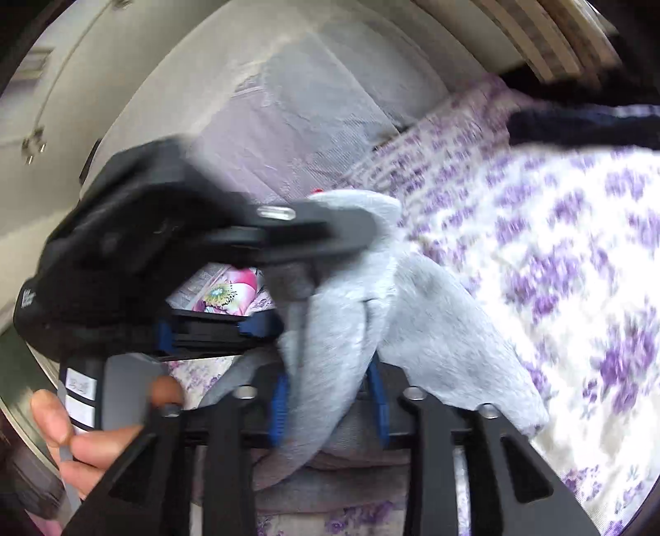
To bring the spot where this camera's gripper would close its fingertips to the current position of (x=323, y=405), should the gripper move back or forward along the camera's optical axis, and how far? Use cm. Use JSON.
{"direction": "back", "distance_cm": 4.2}

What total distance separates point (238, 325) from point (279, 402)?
0.07m

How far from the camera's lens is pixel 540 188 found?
20.0cm

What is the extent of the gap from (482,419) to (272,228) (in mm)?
91

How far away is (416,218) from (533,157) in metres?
0.23

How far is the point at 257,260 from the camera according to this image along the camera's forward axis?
0.08 meters

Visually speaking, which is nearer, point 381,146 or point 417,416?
point 417,416

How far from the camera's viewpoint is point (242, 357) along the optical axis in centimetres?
13.4

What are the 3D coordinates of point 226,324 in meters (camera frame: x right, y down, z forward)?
(-0.060, 0.025, 0.136)

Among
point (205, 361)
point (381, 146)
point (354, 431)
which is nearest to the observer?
point (354, 431)

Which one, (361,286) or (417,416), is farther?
(361,286)

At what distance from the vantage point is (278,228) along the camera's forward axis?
0.248 ft

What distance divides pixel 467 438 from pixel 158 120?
123.6 cm

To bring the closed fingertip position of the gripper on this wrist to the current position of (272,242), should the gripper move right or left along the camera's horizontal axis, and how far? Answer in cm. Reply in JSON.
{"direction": "left", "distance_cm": 2.0}

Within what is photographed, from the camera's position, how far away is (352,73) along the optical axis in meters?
0.60

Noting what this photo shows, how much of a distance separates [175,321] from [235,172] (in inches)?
33.79

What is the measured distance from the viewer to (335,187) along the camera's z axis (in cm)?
77.3

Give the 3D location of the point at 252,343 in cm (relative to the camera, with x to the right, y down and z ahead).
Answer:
(-4.6, 3.6, 14.0)

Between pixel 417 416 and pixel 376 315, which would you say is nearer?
pixel 417 416

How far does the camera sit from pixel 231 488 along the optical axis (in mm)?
41

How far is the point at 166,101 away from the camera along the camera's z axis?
0.67 m

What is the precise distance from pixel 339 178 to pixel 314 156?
114mm

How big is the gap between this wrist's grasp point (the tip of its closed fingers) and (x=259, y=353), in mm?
42

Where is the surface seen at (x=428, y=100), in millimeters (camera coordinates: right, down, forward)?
(313, -581, 621)

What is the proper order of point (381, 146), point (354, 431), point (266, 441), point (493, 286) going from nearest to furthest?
point (266, 441) → point (354, 431) → point (493, 286) → point (381, 146)

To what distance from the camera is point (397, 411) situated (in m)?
0.07

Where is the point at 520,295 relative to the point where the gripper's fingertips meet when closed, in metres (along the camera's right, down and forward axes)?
(0.126, -0.027, 0.007)
